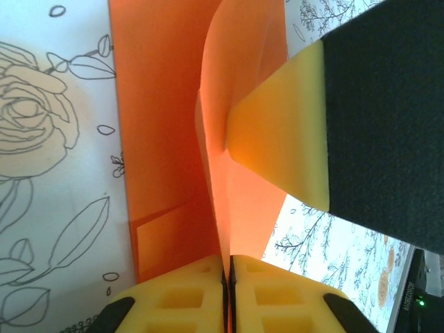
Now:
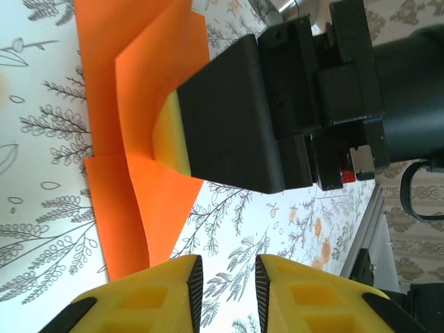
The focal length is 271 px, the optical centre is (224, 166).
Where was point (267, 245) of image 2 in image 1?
[347, 265]
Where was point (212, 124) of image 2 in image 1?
moved
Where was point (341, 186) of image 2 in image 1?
moved
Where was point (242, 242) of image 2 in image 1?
[328, 268]
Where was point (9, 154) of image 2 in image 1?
[100, 212]
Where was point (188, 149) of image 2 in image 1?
moved
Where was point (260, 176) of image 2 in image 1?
moved
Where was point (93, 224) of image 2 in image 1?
hidden
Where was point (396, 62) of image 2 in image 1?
out of view
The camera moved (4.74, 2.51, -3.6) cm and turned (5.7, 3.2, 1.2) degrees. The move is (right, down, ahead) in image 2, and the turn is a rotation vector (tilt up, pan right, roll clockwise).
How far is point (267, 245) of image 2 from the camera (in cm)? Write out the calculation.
Match in image 1: (347, 265)
Lens distortion: small
Corrected for the turn = (347, 265) rotated by (-5.7, -3.2, -1.2) degrees = (336, 291)
Parallax in x = 336 - 267 = 69 px
Pixels from centre = 336 - 224 = 112 px
Depth = (focal length * move right - pixels from centre * move ahead) / parallax = (271 * 4.74 - 112 * (-3.6)) / 69 = (1284.54 - (-403.2)) / 69 = 1687.74 / 69 = 24.5 cm
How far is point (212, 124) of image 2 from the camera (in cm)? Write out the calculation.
Match in image 1: it moved, so can't triangulate
Estimated depth ~ 10.3 cm
